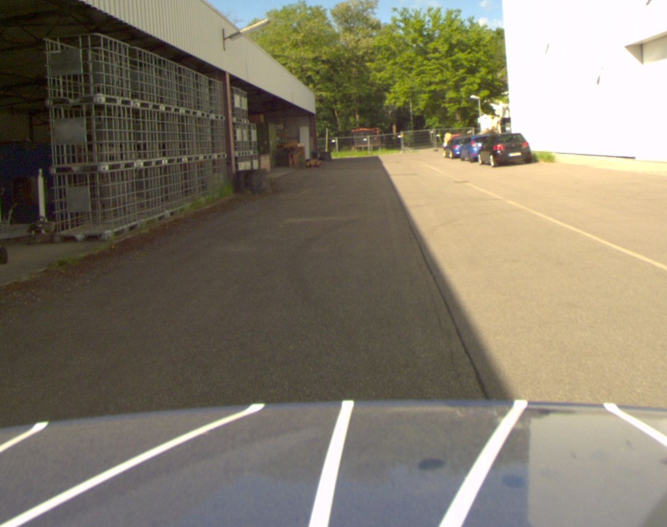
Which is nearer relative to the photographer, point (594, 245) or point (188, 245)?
point (594, 245)

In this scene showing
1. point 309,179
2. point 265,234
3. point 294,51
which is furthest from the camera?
point 294,51

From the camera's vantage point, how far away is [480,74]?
4617 centimetres

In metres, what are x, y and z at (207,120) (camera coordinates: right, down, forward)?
(-3.44, -3.88, 13.60)

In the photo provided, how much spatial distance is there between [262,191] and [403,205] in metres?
5.44

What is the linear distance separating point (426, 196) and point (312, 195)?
3710 millimetres

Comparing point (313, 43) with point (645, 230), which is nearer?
point (645, 230)

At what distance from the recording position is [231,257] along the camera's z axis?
316 inches

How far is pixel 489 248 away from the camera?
24.7ft

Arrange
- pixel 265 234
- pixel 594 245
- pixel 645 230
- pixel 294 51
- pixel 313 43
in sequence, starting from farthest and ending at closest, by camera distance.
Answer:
pixel 313 43 → pixel 294 51 → pixel 265 234 → pixel 645 230 → pixel 594 245

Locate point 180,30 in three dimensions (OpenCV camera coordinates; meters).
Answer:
(-3.63, -5.47, 11.37)

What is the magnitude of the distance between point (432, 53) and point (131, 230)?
4843 cm

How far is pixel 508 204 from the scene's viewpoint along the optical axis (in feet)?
39.1

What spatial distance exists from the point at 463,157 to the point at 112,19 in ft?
77.4

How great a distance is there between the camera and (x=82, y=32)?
14157 mm

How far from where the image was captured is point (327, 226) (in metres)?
10.2

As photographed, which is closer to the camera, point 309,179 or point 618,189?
point 618,189

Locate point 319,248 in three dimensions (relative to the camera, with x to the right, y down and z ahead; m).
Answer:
(-0.20, -0.26, 8.25)

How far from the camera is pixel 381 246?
315 inches

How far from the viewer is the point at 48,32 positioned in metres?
13.8

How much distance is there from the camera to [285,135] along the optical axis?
33.9 m

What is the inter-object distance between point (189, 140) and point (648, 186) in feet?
37.8

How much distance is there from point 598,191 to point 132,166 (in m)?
11.0
